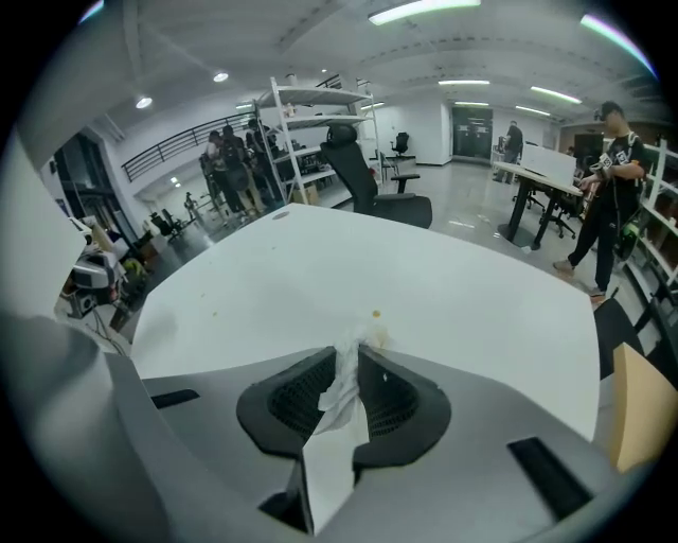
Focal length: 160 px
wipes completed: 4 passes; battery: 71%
**Question:** Does the point at <462, 266> fall at a range of less than 10 cm from the camera? True or false?
**Answer:** false

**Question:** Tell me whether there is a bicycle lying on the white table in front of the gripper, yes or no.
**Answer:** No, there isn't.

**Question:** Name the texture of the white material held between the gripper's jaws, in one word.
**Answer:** Crumpled

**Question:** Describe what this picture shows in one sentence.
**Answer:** A gripper holds a crumpled white tissue over a white table in a large indoor workspace, with an office chair, shelves and several people in the background.

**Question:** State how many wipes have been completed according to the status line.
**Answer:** 4 passes

